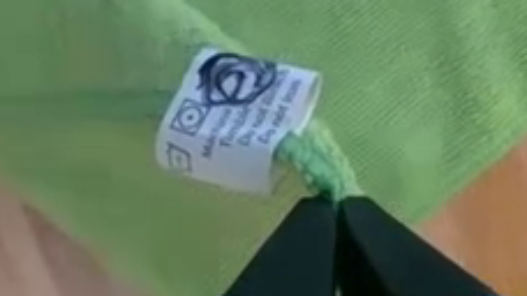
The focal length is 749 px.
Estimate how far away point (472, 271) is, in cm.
25.3
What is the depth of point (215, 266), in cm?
23.1
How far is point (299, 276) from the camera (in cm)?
7.8
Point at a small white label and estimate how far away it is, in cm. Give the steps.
Position in the image: (238, 117)
Edges: (218, 183), (251, 58)
Apparent span = √((251 - 218)² + (183 - 58)²) = 129 px
Physical span ≈ 2.3 cm
Depth = focal length · physical span / apparent span = 749 · 2.3 / 129 = 13.4 cm
